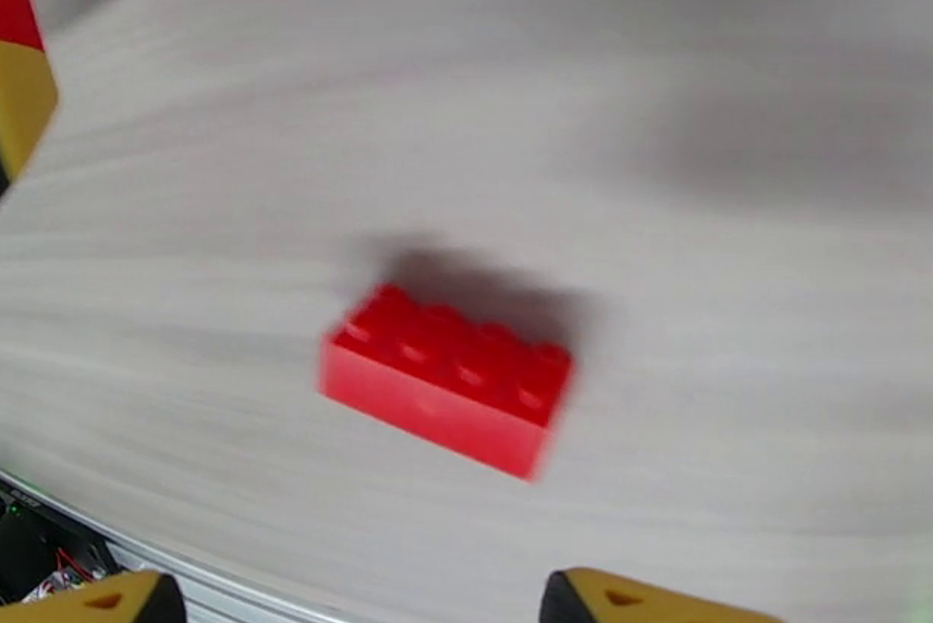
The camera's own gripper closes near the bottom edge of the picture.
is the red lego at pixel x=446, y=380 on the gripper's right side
Yes
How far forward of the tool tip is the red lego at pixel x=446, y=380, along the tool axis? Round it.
7 cm
